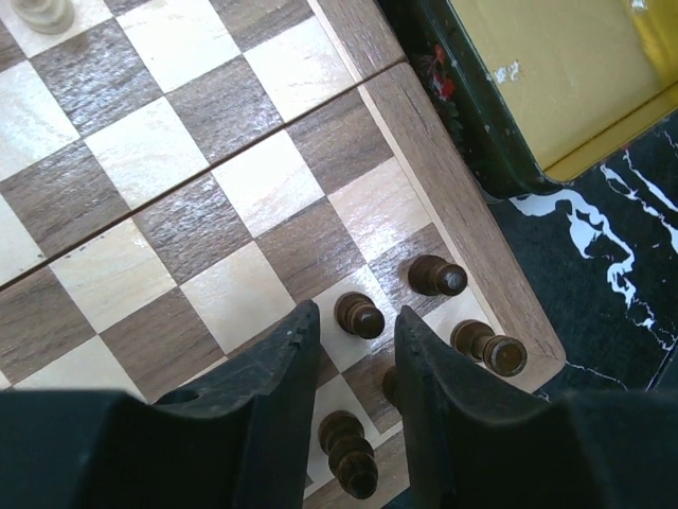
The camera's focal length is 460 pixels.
real distance the board at (440, 180) to pixel (475, 150): 0.7 inches
pixel (604, 73) distance from pixel (147, 45): 7.9 inches
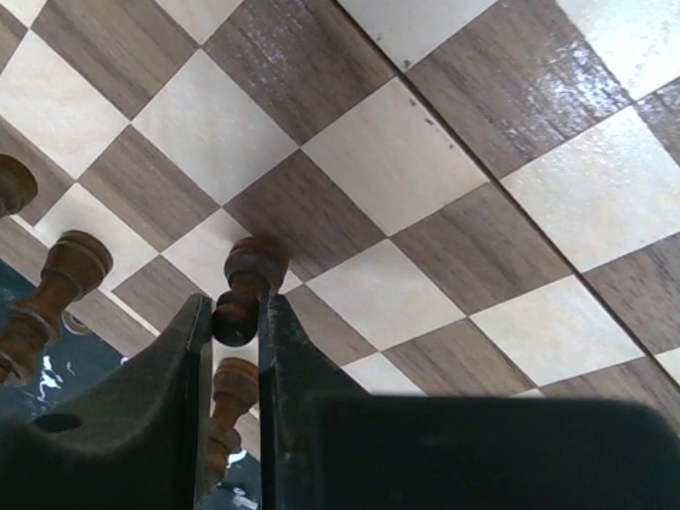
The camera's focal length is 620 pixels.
real distance pixel (340, 42) to the dark pawn at (245, 292): 2.4 inches
pixel (606, 371) distance from pixel (523, 328): 0.9 inches
